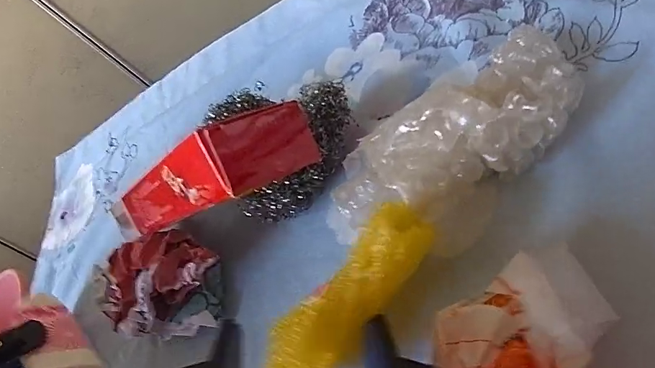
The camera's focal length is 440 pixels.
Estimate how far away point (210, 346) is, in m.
0.200
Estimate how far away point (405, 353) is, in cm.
14.6
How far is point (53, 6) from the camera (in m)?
0.554
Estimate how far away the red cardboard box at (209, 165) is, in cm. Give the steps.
Real span ≈ 2.3 cm
Edge pixels: (195, 132), (224, 201)
Span in the image = √((224 - 195)² + (201 - 132)²) = 75 px
Depth = focal length × real span / span in the image = 440 × 2.3 / 75 = 13.5 cm
